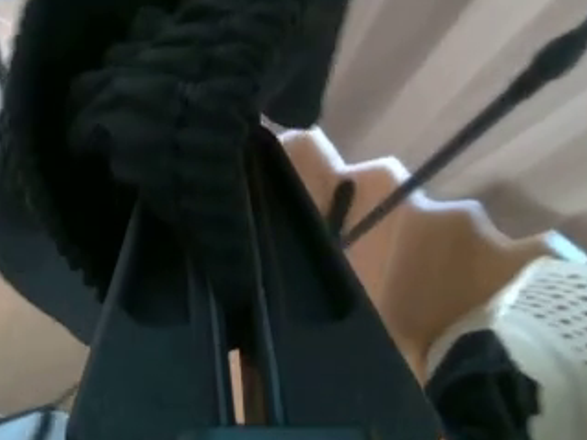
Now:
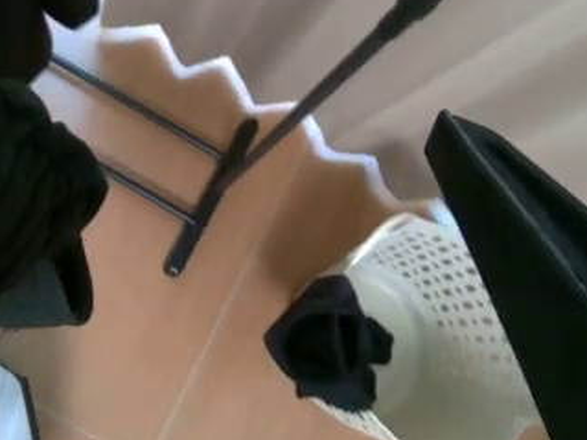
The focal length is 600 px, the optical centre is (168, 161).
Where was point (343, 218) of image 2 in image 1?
[458, 266]
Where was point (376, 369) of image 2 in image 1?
[530, 420]
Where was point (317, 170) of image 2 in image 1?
[421, 222]
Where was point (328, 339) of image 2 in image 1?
[485, 399]
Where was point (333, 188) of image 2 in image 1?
[440, 238]
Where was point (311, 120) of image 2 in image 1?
[406, 172]
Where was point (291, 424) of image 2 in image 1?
out of view
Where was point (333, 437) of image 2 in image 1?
out of view
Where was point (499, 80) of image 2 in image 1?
out of view
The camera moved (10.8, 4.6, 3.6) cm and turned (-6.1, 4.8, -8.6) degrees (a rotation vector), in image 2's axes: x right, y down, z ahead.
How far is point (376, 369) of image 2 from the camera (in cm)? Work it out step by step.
Match in image 1: (530, 420)
Lens distortion: small
Without the rotation = (530, 420) rotated by (6.1, -4.8, 8.6) degrees = (418, 381)
Shift in x = 418 - 376 = 42 px
Pixels from centre = 418 - 168 = 250 px
Depth = (focal length × move right - pixels from centre × move ahead) / shift = (600 × 10.8 - 250 × 3.6) / 42 = (6480 - 900) / 42 = 5580 / 42 = 132.9 cm
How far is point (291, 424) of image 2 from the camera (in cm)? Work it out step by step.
Match in image 1: out of view, so can't triangulate
Depth by eye ≈ 126.5 cm
